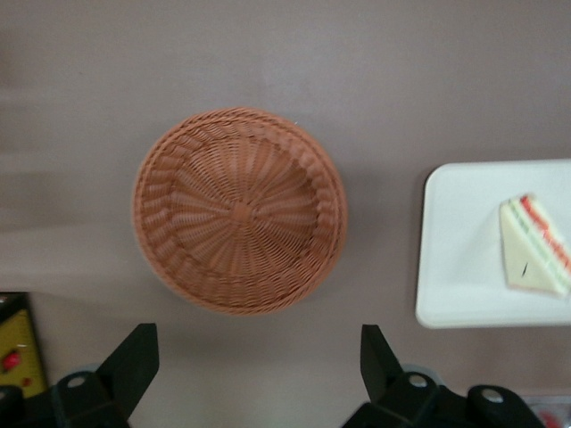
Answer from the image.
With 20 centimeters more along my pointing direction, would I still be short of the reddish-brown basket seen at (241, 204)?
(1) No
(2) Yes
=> 2
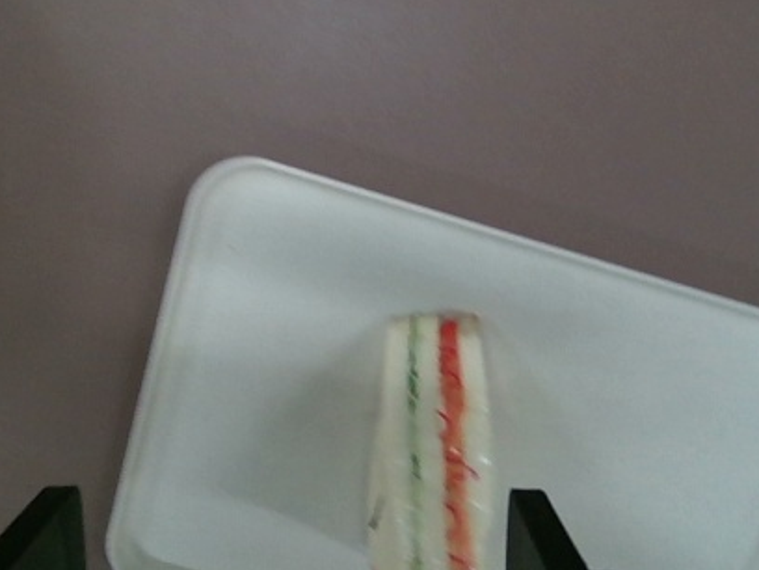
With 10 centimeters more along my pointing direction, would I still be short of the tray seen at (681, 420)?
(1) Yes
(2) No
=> 1
